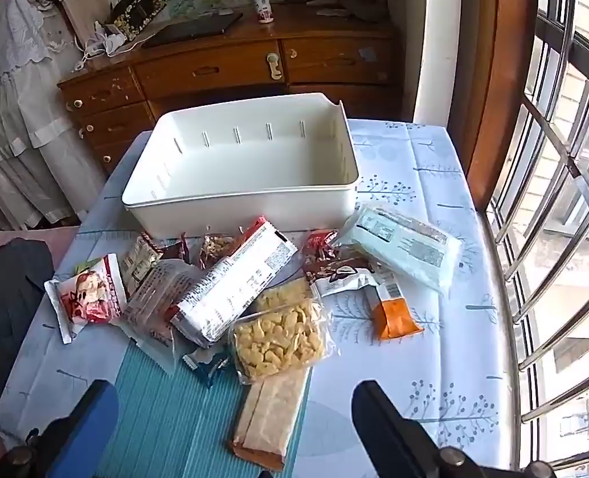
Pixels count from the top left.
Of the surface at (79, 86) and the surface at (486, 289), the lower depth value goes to the surface at (486, 289).
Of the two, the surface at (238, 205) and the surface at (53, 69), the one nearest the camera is the surface at (238, 205).
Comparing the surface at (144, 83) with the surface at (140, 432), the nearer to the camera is the surface at (140, 432).
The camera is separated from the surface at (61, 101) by 1.13 m.
